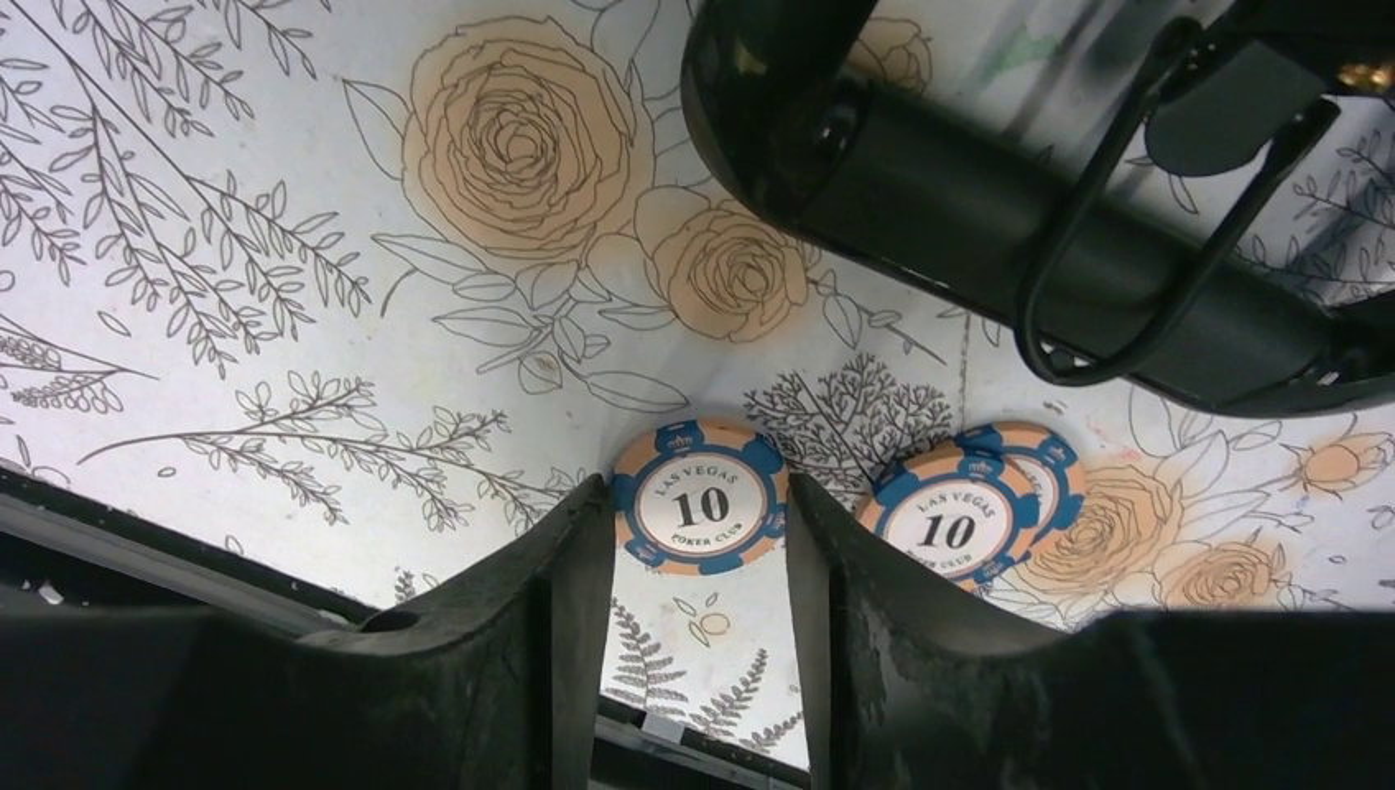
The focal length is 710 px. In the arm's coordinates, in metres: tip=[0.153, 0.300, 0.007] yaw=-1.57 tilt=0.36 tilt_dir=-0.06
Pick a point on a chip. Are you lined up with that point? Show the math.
Chip: pixel (699, 484)
Where the gripper would land: (700, 490)
Gap right in the image: about 0.000 m
Gap up in the image: about 0.001 m
Image right, in the arm's axes = (cos(yaw), sin(yaw)) = (cos(-1.57), sin(-1.57)) = (0.001, -1.000)
Image up, in the arm's axes = (-sin(yaw), cos(yaw)) = (1.000, 0.001)
Move = gap right * image right + gap up * image up = 0.000 * (0.001, -1.000) + 0.001 * (1.000, 0.001) = (0.001, 0.000) m
Goal = tip + move = (0.153, 0.300) + (0.001, 0.000) = (0.154, 0.300) m
Distance to move = sqrt(0.001^2 + 0.000^2) = 0.001 m
Lined up (within 0.02 m)? 0.001 < 0.02, so yes
